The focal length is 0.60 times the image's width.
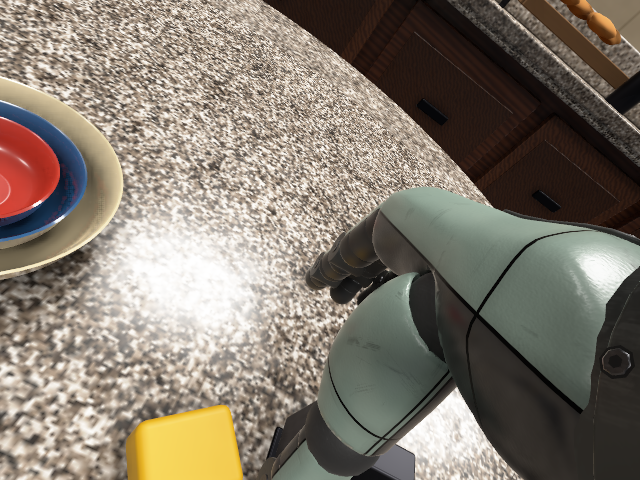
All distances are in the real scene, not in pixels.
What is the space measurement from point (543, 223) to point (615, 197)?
2.294 m

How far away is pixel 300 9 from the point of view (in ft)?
5.518

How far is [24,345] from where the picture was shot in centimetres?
29.2

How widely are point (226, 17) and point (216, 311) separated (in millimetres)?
653

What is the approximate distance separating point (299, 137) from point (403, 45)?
1.277m

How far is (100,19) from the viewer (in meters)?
0.564

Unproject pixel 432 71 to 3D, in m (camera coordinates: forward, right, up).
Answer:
(1.719, 0.496, 0.743)

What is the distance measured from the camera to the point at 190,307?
380mm

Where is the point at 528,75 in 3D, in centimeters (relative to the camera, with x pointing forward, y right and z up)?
(169.9, 90.8, 71.6)

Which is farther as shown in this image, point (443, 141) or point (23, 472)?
point (443, 141)

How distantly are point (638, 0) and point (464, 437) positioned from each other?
11.007 feet

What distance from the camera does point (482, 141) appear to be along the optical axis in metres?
1.865

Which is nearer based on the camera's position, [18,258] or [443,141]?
[18,258]

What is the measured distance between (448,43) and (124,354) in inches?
69.12

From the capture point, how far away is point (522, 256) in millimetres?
68

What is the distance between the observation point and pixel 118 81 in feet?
1.671

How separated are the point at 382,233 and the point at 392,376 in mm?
49

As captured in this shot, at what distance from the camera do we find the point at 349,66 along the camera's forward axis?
0.991 metres

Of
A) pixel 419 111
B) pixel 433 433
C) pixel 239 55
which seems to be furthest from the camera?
pixel 419 111

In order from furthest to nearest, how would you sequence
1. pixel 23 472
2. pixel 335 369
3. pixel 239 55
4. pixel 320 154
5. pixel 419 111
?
pixel 419 111
pixel 239 55
pixel 320 154
pixel 23 472
pixel 335 369

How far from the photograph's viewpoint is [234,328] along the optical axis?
393 millimetres

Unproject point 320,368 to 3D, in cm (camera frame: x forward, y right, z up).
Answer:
(42.0, 0.1, -13.8)

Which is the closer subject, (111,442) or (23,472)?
(23,472)
